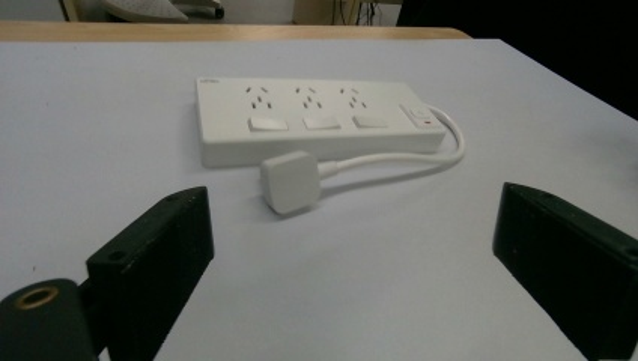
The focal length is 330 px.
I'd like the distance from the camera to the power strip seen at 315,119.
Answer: 10.4 inches
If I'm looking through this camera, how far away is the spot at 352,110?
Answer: 11.4 inches
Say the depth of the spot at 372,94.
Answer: 12.5 inches
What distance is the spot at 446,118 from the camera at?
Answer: 13.8 inches
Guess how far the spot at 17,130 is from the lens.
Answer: 9.0 inches
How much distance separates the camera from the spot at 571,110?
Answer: 18.0 inches
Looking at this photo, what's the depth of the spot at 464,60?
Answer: 20.0 inches
